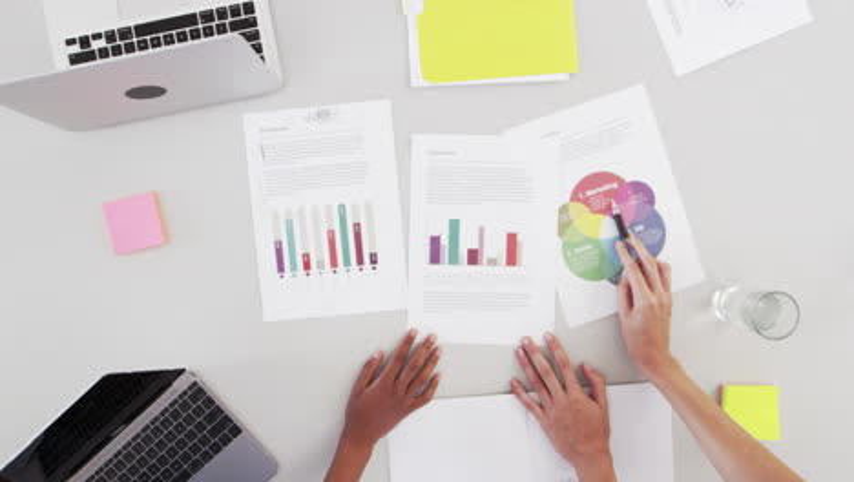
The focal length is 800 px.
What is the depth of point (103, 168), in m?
1.08
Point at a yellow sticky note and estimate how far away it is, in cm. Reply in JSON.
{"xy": [754, 409], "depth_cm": 112.4}
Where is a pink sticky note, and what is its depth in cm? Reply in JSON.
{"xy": [135, 223], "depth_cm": 108.1}
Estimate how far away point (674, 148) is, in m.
1.11
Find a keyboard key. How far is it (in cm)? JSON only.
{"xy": [166, 24], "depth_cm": 102.9}
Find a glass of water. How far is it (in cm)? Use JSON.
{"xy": [758, 311], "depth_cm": 109.8}
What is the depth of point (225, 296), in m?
1.09
